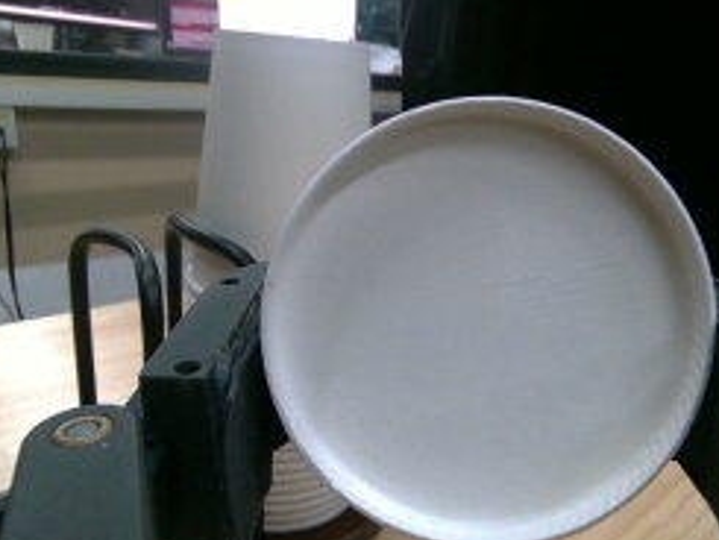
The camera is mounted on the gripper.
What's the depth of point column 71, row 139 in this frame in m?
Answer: 1.474
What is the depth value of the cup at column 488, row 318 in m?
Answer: 0.089
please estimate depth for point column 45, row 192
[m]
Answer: 1.466
